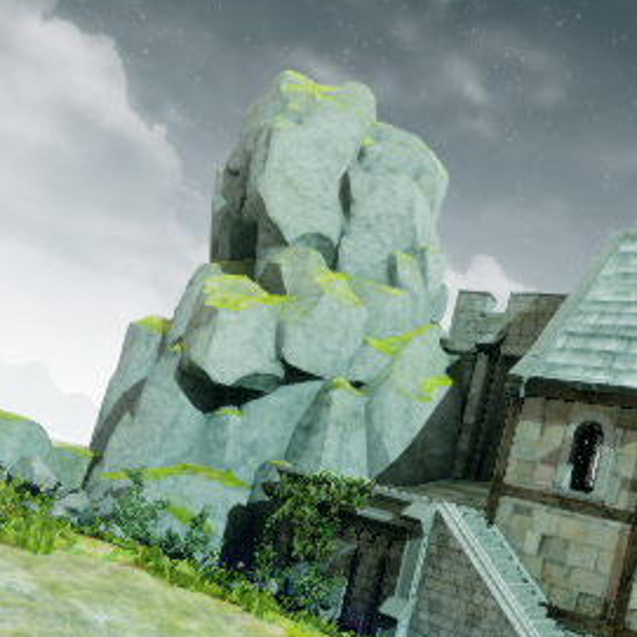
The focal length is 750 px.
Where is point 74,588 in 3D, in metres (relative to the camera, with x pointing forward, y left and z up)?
(13.07, 4.39, -4.87)

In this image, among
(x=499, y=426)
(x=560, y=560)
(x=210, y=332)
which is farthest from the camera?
(x=499, y=426)

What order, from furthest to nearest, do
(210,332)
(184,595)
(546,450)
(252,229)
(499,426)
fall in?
(252,229), (499,426), (210,332), (546,450), (184,595)

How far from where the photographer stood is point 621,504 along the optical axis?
1768 centimetres

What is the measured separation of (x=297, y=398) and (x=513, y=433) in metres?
7.76

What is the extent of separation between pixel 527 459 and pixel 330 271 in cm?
1045

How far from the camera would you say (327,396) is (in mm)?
24385

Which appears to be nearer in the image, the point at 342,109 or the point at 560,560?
the point at 560,560

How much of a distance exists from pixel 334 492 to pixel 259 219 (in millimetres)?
12997

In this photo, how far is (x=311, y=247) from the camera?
95.6 feet

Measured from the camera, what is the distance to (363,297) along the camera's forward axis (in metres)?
27.3

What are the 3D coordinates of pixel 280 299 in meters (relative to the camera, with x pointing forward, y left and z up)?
(25.46, 1.19, 0.45)

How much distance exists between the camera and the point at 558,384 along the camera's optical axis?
1951cm

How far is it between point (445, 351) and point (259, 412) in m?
7.62

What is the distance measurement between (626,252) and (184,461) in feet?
50.3

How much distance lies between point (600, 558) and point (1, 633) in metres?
13.7

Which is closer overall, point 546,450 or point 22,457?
point 546,450

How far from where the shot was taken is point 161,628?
42.1 ft

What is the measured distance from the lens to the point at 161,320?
106 feet

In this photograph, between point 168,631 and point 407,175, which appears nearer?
point 168,631

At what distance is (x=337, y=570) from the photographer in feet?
64.1

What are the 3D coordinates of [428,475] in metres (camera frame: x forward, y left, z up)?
(24.71, -3.75, -5.36)

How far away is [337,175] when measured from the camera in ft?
98.7
